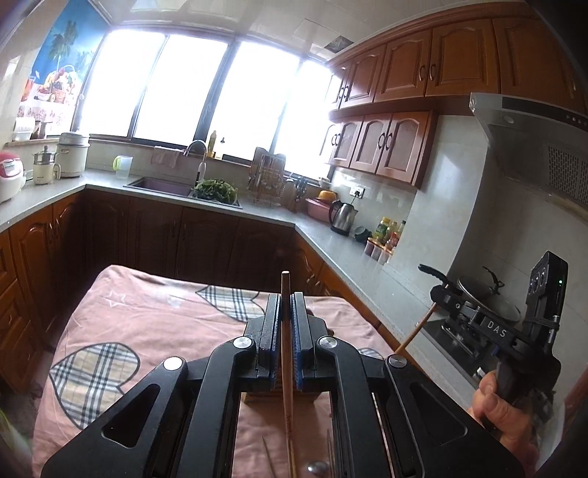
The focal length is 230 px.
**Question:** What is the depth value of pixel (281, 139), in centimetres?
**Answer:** 198.4

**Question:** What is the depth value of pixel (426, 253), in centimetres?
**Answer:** 87.4

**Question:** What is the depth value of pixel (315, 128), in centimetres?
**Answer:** 199.5

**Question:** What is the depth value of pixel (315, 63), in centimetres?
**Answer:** 172.9

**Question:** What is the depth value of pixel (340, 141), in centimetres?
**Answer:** 161.3

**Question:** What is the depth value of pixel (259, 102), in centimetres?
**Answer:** 179.1

